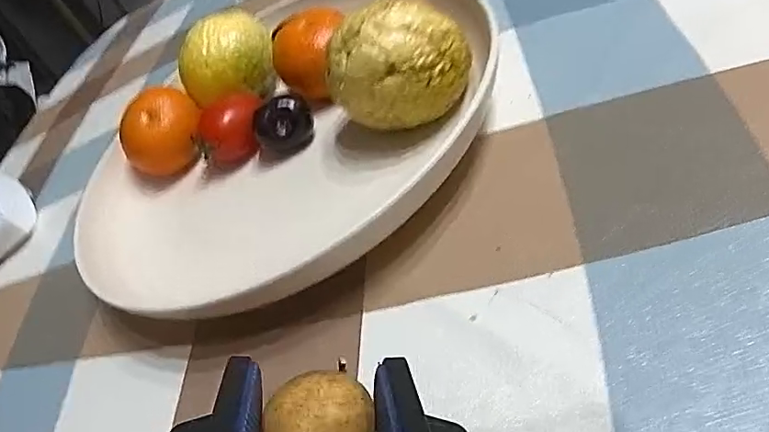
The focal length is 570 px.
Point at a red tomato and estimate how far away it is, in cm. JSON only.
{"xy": [224, 129], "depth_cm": 26.0}
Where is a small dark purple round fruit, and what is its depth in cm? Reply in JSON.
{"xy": [286, 119], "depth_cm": 24.5}
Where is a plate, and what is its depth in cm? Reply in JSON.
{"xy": [209, 240], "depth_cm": 24.5}
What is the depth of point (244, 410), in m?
0.10
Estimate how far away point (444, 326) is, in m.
0.17
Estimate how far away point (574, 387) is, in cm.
13.4
